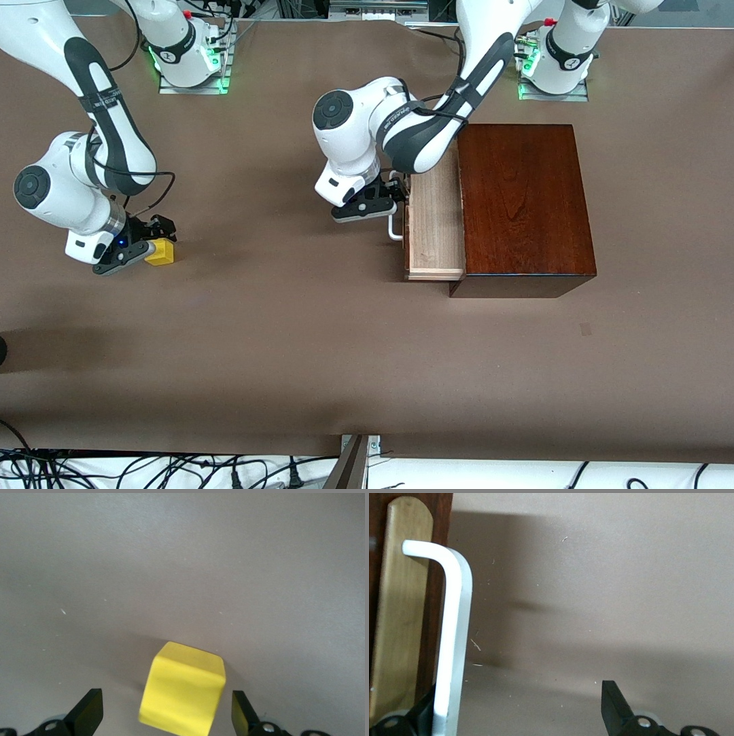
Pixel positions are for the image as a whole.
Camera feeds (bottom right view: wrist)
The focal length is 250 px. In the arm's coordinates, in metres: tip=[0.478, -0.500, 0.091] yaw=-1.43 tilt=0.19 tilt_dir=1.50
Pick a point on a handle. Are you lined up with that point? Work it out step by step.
Handle: pixel (455, 629)
Going straight down, the gripper lands at: (552, 647)
Gap right in the image ≈ -0.015 m
Gap up in the image ≈ 0.051 m
Image right, in the arm's axes = (cos(yaw), sin(yaw)) = (cos(-1.43), sin(-1.43)) = (0.140, -0.990)
Image up, in the arm's axes = (-sin(yaw), cos(yaw)) = (0.990, 0.140)
Move = gap right × image right + gap up × image up = -0.015 × (0.140, -0.990) + 0.051 × (0.990, 0.140) = (0.048, 0.022) m
Target = tip + move = (0.478, -0.500) + (0.048, 0.022) = (0.526, -0.478) m
Distance to move = √(0.048² + 0.022²) = 0.053 m
Lined up (within 0.02 m)? 0.053 ≥ 0.02, so no
